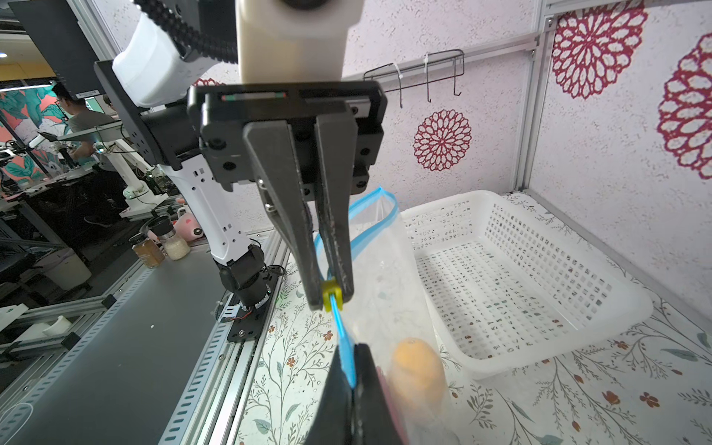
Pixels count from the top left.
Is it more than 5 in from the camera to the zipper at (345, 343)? no
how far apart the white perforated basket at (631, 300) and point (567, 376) 5.0 in
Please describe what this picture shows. Robotic grippers are handling a clear plastic bag with a blue edge and a yellowish-orange rounded item inside, beside a white perforated basket on a surface with a floral pattern.
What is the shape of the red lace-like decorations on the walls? The red decorations are round.
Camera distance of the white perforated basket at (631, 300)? 12.6 in
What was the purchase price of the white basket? The photo cannot show its price.
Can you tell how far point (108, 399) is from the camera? 18.3 in
